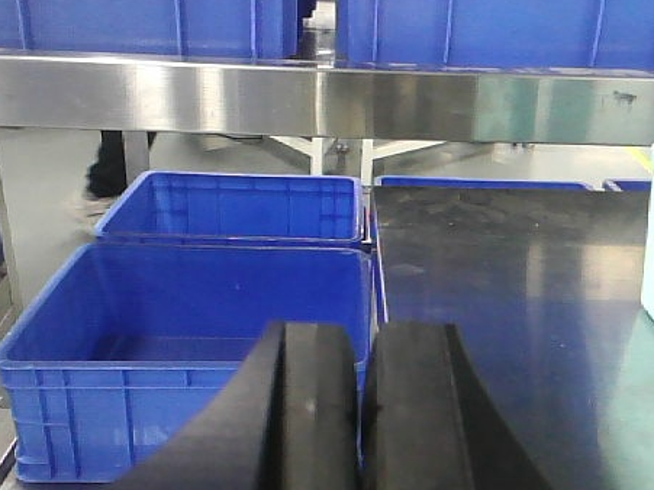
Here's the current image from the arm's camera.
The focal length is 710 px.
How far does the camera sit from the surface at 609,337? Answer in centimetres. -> 41.3 centimetres or so.
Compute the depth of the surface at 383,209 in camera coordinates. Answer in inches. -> It's about 23.4 inches away.
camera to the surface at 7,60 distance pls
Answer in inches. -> Approximately 23.3 inches.
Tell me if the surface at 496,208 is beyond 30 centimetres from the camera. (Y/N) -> Y
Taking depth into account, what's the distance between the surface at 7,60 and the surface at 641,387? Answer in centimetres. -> roughly 52.9 centimetres
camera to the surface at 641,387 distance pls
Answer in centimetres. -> Depth: 36.9 centimetres.
